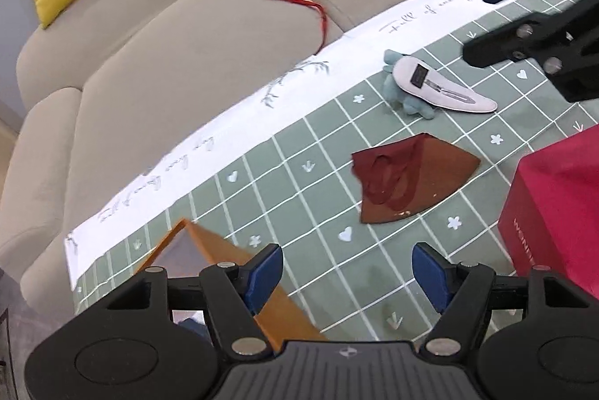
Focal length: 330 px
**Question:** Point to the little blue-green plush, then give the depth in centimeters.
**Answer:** (416,106), 36.1 centimeters

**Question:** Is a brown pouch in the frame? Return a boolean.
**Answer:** true

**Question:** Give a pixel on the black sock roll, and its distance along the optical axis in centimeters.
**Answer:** I can't tell, because I don't see any black sock roll.

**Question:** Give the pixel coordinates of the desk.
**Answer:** (301,185)

